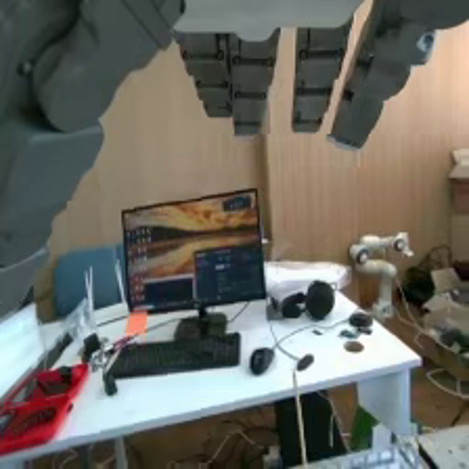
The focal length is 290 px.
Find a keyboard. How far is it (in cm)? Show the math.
Position in the image: (135, 361)
Edge pixels: (115, 362), (240, 349)
Size in the image = √((240 - 115)² + (362 - 349)²) = 126 px
Physical size ≈ 42.4 cm
Distance from the camera = focal length · physical size / size in the image = 290 · 42.4 / 126 = 97.6 cm
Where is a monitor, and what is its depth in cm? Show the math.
Position in the image: (202, 252)
Edge pixels: (125, 273), (263, 257)
Size in the image = √((263 - 125)² + (273 - 257)²) = 139 px
Physical size ≈ 52.8 cm
Distance from the camera = focal length · physical size / size in the image = 290 · 52.8 / 139 = 110.2 cm
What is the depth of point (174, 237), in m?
1.093
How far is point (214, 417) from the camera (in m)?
1.829
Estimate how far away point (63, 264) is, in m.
2.326
